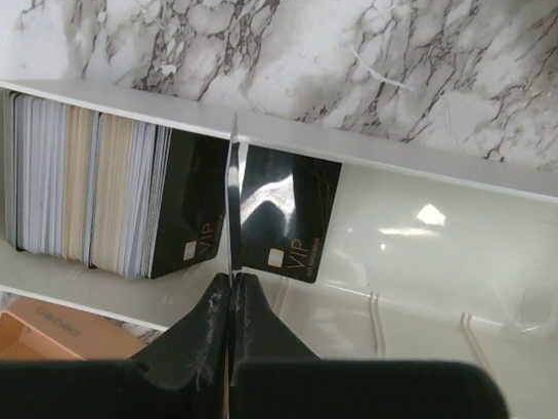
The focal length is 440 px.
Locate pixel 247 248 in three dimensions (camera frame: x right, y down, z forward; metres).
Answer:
(-0.019, 0.024, 0.266)

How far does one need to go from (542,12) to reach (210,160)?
17.7cm

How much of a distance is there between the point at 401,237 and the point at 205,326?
0.18 metres

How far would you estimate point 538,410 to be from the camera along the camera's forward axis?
0.674 feet

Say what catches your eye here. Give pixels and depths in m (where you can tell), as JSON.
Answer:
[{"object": "orange box", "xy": [45, 330], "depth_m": 0.269}, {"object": "black card", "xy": [231, 192]}, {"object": "white tray", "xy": [456, 294], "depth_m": 0.265}]

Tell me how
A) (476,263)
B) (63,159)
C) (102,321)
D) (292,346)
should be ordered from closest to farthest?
(292,346)
(63,159)
(476,263)
(102,321)

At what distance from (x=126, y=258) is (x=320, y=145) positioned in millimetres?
119

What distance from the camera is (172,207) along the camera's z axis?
224mm

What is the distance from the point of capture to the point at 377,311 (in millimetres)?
260

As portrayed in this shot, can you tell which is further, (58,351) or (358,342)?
(58,351)

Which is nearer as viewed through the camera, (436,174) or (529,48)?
(436,174)

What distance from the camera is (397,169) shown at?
0.567ft

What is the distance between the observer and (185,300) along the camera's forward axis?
0.23 m

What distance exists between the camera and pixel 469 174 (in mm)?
182

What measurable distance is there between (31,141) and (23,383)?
0.22 metres

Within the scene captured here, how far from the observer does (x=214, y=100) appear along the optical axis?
9.94 inches

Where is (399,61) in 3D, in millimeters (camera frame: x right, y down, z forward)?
(62, -76, 234)

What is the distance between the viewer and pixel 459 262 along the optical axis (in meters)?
0.26
